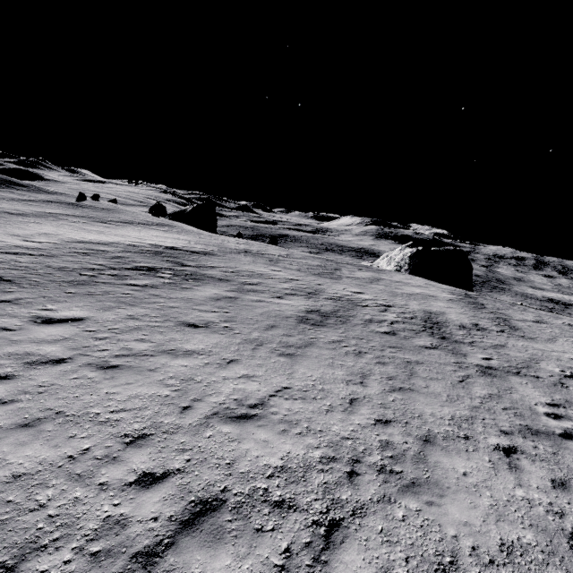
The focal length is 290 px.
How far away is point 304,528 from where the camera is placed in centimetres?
479

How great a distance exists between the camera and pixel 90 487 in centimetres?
483

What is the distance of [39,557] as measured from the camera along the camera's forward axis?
3820 millimetres

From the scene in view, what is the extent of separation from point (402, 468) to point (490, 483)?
202 centimetres

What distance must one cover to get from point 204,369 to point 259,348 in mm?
2586

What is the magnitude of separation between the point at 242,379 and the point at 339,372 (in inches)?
144

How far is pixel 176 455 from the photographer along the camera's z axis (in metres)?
5.75

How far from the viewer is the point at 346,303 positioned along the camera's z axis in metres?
20.2

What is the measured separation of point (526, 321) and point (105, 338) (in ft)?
97.3

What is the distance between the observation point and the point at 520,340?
18.5 meters

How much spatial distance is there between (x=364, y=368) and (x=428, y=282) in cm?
2991

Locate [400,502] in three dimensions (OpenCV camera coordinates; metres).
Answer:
(2.23, 4.22, 5.59)

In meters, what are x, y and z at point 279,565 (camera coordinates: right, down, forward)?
(-0.10, 4.10, 4.21)

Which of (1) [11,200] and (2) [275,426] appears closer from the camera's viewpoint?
(2) [275,426]

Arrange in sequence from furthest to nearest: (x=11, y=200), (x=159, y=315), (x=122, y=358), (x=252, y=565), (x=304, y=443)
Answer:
(x=11, y=200), (x=159, y=315), (x=122, y=358), (x=304, y=443), (x=252, y=565)

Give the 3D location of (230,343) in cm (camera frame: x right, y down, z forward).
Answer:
(-217, 220, 1111)

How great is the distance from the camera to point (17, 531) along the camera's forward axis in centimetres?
405

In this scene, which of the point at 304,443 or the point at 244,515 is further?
the point at 304,443

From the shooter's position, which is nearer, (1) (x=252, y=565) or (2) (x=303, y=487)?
(1) (x=252, y=565)

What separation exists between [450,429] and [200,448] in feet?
22.6

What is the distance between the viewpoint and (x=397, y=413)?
851 centimetres

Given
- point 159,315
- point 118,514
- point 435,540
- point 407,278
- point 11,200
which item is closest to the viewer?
point 118,514

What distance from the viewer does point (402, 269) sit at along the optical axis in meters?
44.3
